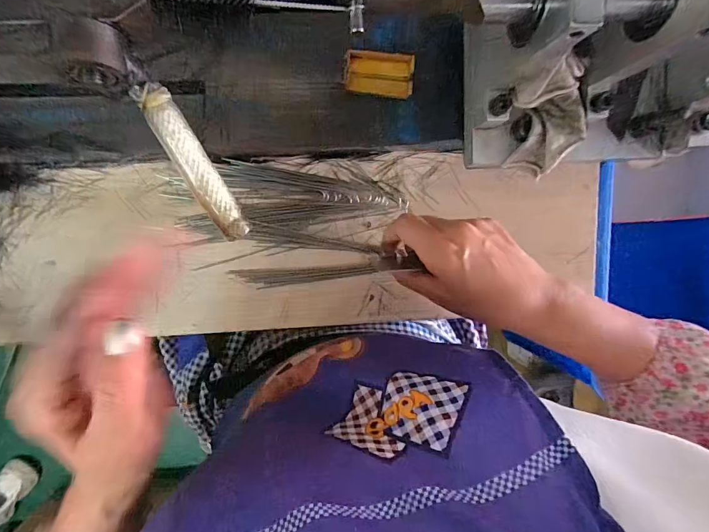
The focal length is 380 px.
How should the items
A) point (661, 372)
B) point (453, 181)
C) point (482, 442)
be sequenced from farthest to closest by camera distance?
point (453, 181) > point (661, 372) > point (482, 442)

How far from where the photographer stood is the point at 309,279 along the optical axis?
366 millimetres

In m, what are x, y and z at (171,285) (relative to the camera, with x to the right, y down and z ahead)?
(-0.171, 0.019, 0.344)

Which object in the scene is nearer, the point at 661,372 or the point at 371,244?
the point at 661,372

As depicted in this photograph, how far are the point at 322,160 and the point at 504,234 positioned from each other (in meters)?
0.169

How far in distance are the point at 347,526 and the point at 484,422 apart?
0.082 meters

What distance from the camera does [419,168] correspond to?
363mm

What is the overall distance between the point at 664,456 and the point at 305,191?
299mm

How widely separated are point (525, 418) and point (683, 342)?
165 millimetres

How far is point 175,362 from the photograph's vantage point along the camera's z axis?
428 mm

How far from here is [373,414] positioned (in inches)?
8.85

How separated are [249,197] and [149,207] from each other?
3.58 inches

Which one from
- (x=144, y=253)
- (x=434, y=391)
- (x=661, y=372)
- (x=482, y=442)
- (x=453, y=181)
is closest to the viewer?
(x=482, y=442)

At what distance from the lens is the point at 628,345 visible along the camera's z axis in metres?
0.272

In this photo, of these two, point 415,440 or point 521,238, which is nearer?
point 415,440

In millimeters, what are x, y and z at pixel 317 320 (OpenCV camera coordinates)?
(-37, 53, 370)

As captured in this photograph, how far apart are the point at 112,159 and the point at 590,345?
1.282 ft

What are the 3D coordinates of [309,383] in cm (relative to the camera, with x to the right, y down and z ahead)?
(-3.1, 8.0, 25.6)

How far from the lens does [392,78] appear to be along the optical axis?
304 millimetres

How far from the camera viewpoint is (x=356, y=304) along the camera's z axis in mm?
370

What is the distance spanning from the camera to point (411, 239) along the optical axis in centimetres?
29.5

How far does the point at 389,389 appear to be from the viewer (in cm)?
22.4
